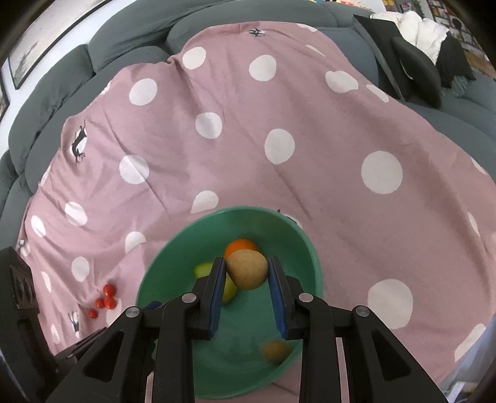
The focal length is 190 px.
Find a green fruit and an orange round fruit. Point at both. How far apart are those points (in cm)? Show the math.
Green fruit: pixel (202, 270), depth ≈ 24.0 cm
Orange round fruit: pixel (240, 244), depth ≈ 23.4 cm
Offset in the image plane ≈ 6.4 cm
Depth offset = 24.0 - 23.4 = 0.6 cm
Total distance = √(offset in the image plane² + depth offset²) = √(6.4² + 0.6²) = 6.4 cm
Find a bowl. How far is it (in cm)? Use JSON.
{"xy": [229, 365], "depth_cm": 16.3}
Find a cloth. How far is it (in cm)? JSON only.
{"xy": [260, 113], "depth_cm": 35.1}
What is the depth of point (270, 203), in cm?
34.0
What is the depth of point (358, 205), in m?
0.25
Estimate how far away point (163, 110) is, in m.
0.34
